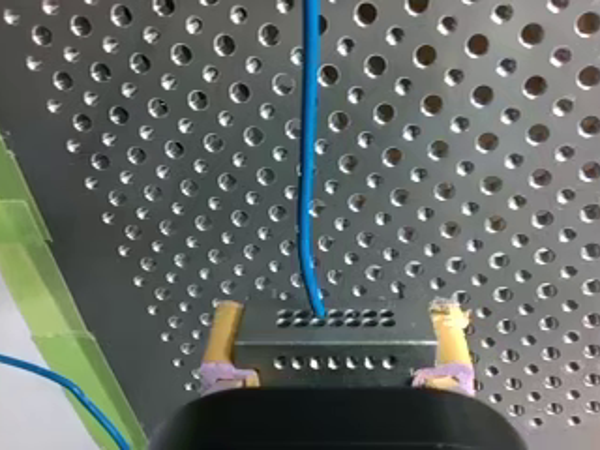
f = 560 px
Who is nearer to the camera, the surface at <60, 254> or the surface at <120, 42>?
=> the surface at <120, 42>
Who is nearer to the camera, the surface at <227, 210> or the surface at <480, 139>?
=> the surface at <480, 139>
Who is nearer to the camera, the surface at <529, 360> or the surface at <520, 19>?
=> the surface at <520, 19>
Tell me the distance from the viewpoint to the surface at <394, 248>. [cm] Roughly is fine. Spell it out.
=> twenty-seven centimetres
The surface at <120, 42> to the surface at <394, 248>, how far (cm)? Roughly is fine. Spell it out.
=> fifteen centimetres
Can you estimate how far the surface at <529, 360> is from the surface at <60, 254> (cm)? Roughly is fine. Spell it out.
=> twenty-six centimetres
